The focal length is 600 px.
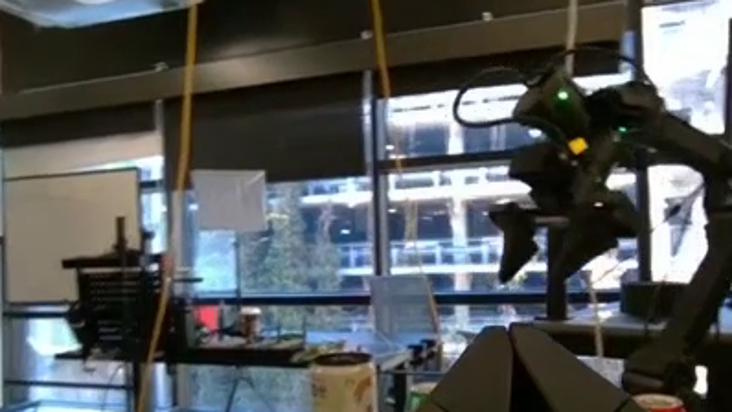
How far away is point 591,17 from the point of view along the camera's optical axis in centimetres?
329.2

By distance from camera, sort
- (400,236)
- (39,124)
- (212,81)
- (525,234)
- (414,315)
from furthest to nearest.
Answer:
(39,124)
(212,81)
(400,236)
(414,315)
(525,234)

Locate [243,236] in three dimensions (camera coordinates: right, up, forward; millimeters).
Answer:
(-760, -200, 3878)

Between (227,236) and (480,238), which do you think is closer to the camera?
(480,238)

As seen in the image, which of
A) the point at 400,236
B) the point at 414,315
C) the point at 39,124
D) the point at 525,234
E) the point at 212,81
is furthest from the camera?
the point at 39,124

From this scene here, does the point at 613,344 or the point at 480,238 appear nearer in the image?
the point at 613,344

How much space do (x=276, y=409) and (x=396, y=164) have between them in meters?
1.664

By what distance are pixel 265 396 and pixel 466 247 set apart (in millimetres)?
1537

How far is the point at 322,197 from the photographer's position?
3.718 m

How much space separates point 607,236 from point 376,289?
2770mm

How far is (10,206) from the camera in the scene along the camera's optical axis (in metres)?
3.974

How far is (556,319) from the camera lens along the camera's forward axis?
118.0 cm

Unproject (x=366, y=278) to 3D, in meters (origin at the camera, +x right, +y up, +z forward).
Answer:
(0.014, -0.440, 3.583)

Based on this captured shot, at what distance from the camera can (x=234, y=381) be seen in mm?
3752

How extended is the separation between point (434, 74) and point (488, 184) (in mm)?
722

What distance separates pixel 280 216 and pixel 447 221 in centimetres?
105.5

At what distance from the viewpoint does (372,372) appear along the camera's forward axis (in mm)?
510

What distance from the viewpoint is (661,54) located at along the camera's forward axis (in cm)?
325.4

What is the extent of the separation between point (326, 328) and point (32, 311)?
74.52 inches

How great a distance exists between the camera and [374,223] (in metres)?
3.597

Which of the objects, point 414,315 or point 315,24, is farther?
point 315,24

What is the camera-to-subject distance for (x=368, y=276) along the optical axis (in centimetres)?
356.9

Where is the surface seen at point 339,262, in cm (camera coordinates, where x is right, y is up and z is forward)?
(-15.3, -34.7, 365.9)
